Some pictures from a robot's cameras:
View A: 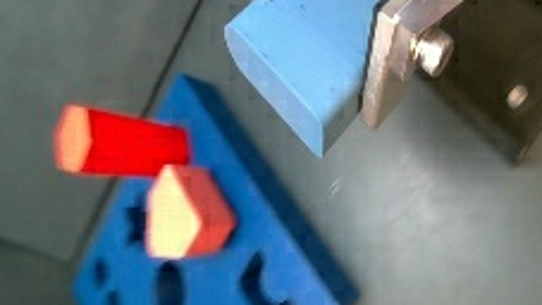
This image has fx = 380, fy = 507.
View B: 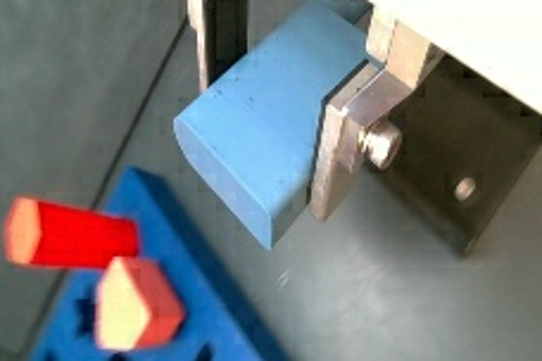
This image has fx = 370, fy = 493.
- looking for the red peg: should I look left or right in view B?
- Left.
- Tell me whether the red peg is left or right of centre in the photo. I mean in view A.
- Left.
